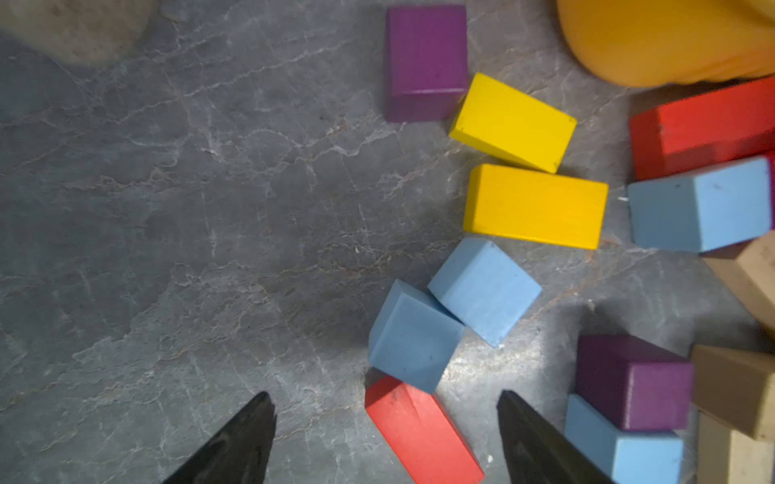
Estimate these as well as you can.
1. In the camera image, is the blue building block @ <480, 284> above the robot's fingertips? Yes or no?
Yes
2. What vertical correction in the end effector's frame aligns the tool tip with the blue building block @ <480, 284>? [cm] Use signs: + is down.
-2.7
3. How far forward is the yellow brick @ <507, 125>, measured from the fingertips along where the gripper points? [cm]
6.5
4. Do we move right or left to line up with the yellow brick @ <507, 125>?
right
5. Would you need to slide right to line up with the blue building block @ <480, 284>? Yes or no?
Yes
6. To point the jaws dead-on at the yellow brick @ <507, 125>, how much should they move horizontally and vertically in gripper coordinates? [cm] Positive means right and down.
5.3, -7.8
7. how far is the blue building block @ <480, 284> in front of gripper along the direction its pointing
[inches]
1.0
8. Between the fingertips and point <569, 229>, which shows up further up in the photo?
Point <569, 229>
